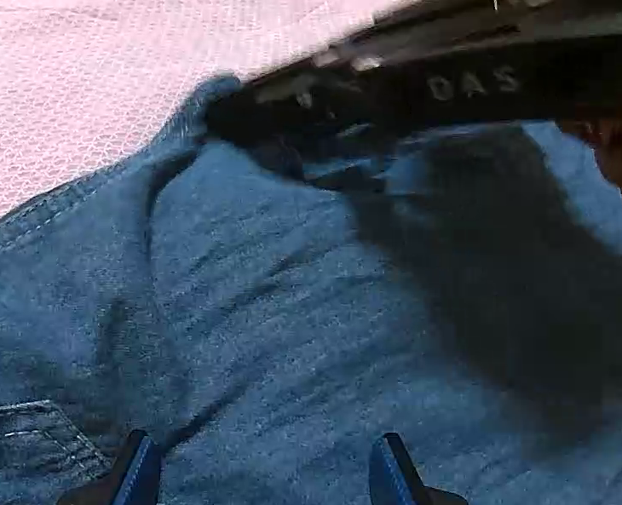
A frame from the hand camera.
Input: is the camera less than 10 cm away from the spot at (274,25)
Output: No.
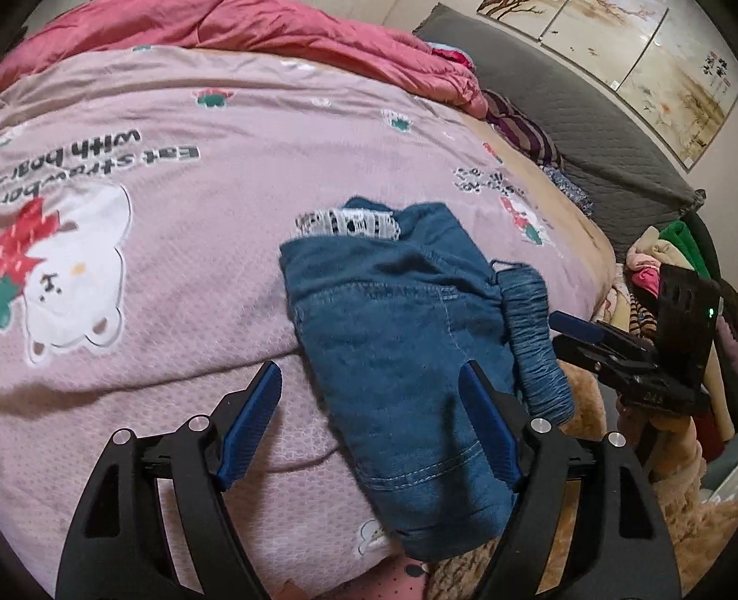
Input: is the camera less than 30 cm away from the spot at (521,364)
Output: Yes.
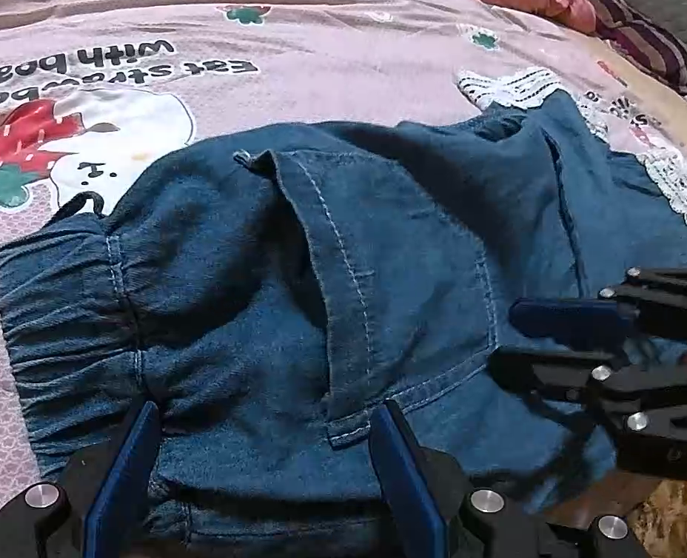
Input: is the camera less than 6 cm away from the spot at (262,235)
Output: No.
